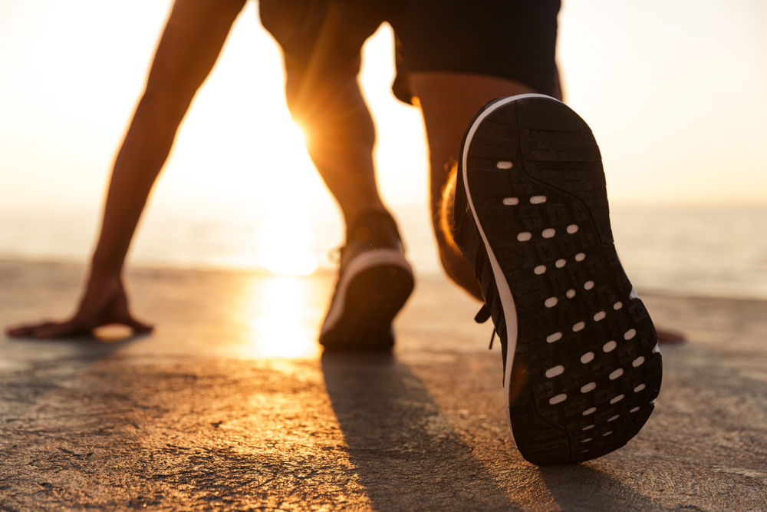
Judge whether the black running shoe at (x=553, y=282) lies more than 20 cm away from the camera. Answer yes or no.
yes
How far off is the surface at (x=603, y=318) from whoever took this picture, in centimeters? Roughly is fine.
47 cm from the camera.
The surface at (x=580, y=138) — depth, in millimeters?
Maybe 491 mm.
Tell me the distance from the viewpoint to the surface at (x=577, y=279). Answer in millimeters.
The depth is 470 mm.
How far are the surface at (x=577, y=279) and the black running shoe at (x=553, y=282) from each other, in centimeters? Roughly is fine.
Best guess: 2 cm.
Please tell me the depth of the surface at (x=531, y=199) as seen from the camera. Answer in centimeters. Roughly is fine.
Maybe 47 cm.
